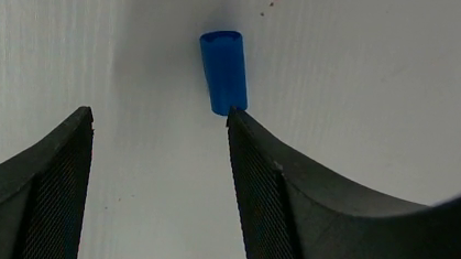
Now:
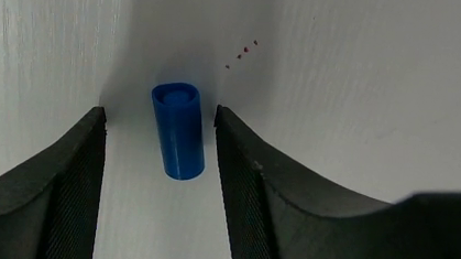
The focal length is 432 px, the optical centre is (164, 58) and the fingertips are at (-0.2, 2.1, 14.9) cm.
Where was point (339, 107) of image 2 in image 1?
[358, 46]
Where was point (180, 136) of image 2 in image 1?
[227, 74]
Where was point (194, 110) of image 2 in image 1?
[239, 50]
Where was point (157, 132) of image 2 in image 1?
[202, 76]
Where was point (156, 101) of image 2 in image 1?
[205, 43]
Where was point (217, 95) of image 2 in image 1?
[253, 41]
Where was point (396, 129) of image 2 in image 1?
[406, 65]
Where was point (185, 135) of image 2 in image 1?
[232, 73]
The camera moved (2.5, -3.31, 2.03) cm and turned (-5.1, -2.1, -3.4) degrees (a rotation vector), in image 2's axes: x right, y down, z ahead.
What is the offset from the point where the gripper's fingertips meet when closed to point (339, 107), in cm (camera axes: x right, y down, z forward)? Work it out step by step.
Same point in image 1: (358, 46)
Lens distortion: small
Without the rotation = (358, 46) rotated by (5.1, 2.1, 3.4) degrees = (380, 19)
Shift in y = 19 - 107 = -88 px
Pixels from centre = 19 - 58 = -39 px
Depth = (focal length * move down - pixels from centre * move ahead) / shift = (432 * (-3.31) - (-39) * 2.03) / (-88) = (-1429.92 - (-79.17)) / (-88) = -1350.75 / (-88) = 15.3 cm
Right of the camera = (x - centre x) * depth / focal length = (339 - 164) * 15.3 / 432 = 6.2 cm
Down from the camera = (y - centre y) * depth / focal length = (107 - 58) * 15.3 / 432 = 1.7 cm
From the fingertips = (right, down, depth) - fingertips = (6.2, 1.7, 15.3) - (-0.2, 2.1, 14.9) = (6.4, -0.4, 0.4) cm
Between the fingers? no
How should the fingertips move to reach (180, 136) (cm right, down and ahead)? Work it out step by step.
Same point in image 1: (227, 74)
Lens distortion: small
Without the rotation = (227, 74) rotated by (5.1, 2.1, 3.4) degrees = (243, 40)
Shift in y = 40 - 136 = -96 px
Pixels from centre = 40 - 58 = -18 px
Depth = (focal length * move down - pixels from centre * move ahead) / shift = (432 * (-3.31) - (-18) * 2.03) / (-96) = (-1429.92 - (-36.54)) / (-96) = -1393.38 / (-96) = 14.5 cm
Right of the camera = (x - centre x) * depth / focal length = (180 - 164) * 14.5 / 432 = 0.5 cm
Down from the camera = (y - centre y) * depth / focal length = (136 - 58) * 14.5 / 432 = 2.6 cm
From the fingertips = (right, down, depth) - fingertips = (0.5, 2.6, 14.5) - (-0.2, 2.1, 14.9) = (0.7, 0.5, -0.4) cm
Between the fingers? yes
